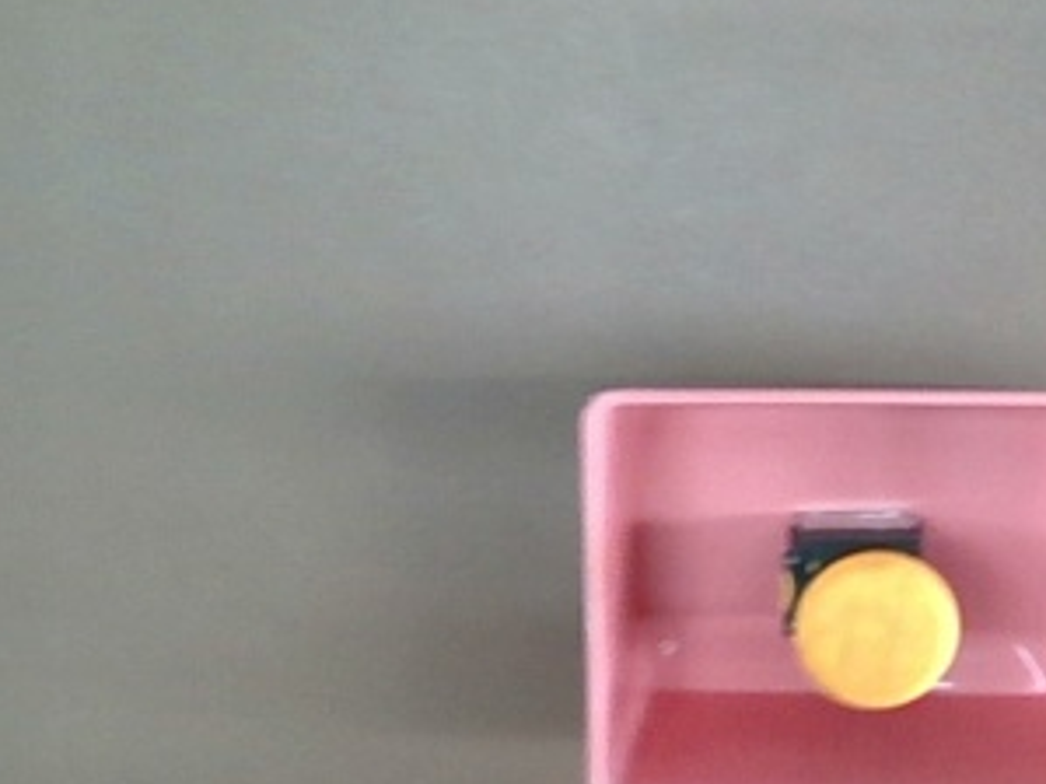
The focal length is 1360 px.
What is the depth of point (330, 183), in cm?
39.4
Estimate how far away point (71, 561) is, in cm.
41.7
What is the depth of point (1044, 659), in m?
0.406
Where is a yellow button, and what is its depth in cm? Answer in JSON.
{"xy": [879, 617], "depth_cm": 32.3}
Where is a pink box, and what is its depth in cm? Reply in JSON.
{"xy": [1044, 495], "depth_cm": 39.7}
